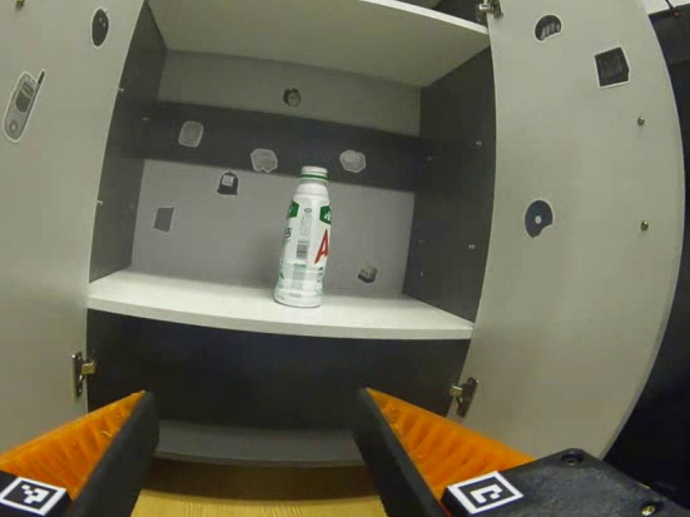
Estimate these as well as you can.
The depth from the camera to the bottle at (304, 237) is 48.7 cm.
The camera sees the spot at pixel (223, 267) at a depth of 64.9 cm.
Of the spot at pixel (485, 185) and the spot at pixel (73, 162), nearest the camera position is the spot at pixel (73, 162).
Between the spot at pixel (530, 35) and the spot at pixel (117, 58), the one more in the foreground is the spot at pixel (117, 58).
